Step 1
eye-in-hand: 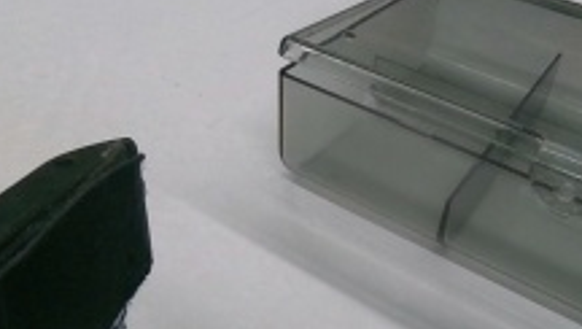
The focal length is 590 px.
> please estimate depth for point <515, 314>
16.5 cm.
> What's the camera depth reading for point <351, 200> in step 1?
19.2 cm.
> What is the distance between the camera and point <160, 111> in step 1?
23.9 cm.
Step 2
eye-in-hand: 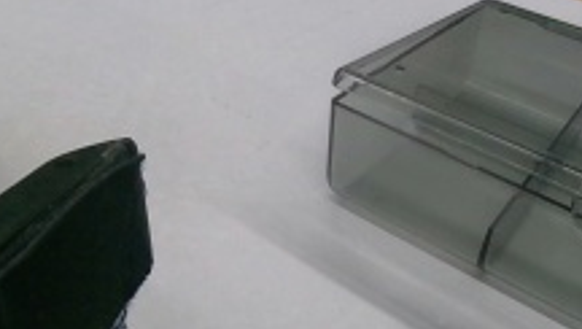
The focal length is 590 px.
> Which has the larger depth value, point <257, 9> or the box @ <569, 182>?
Point <257, 9>.
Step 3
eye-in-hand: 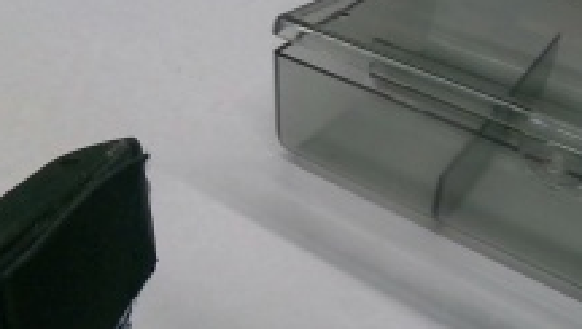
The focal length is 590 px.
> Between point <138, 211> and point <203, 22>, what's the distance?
22.1 cm.
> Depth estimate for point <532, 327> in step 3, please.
15.6 cm.
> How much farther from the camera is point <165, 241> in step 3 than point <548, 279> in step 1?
2.5 cm.
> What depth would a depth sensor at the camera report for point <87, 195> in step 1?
7.5 cm.
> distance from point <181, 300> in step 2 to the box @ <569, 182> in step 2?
11.6 cm.
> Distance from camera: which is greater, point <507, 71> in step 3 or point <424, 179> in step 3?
Point <507, 71> in step 3.
